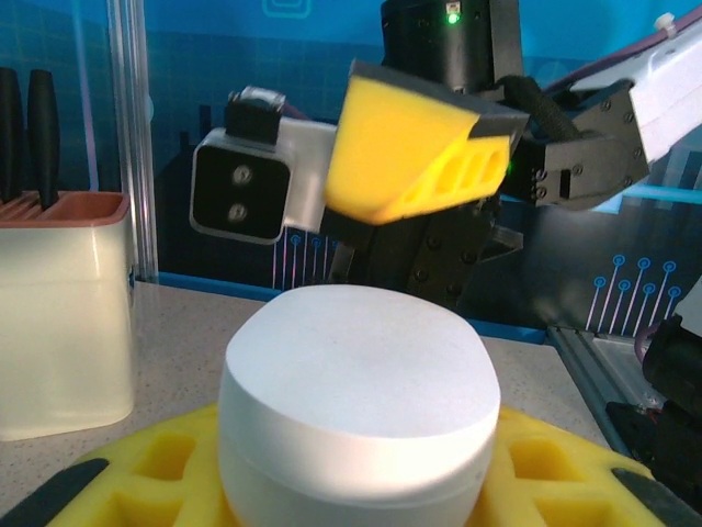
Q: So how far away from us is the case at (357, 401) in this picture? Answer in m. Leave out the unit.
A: 0.051
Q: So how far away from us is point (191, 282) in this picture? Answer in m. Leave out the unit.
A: 0.790
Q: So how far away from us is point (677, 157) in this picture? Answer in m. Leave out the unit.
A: 0.598
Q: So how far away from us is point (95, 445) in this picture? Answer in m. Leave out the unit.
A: 0.381
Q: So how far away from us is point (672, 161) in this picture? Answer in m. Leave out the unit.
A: 0.601
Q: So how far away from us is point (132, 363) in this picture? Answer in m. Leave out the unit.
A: 0.423
